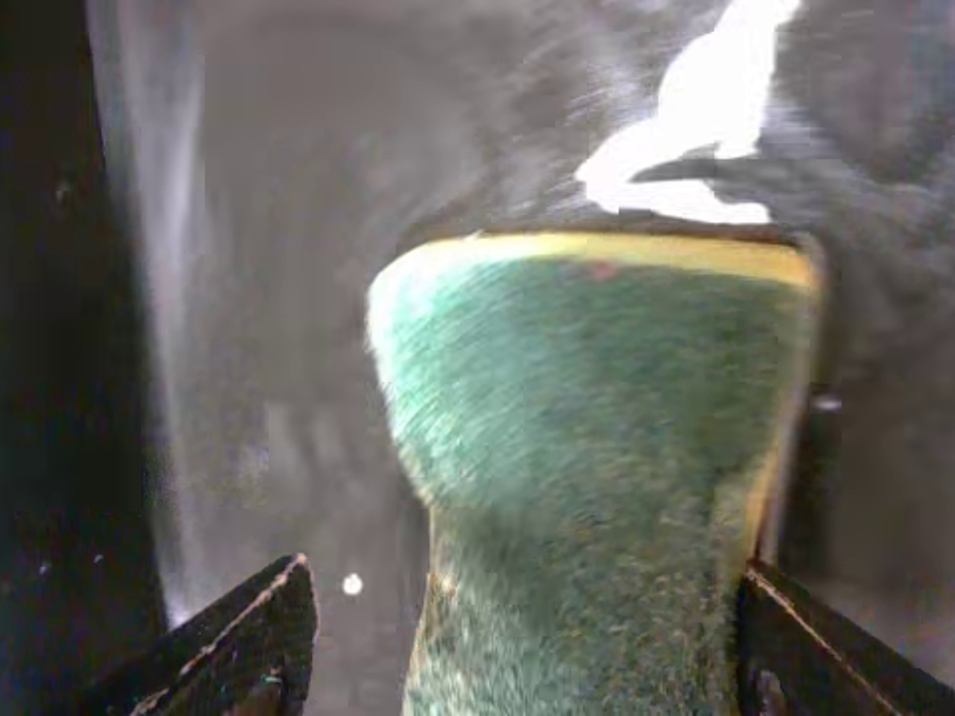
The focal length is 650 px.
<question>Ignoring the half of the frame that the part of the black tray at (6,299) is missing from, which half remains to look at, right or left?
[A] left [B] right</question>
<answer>A</answer>
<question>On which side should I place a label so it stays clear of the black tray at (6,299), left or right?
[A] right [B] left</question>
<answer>A</answer>
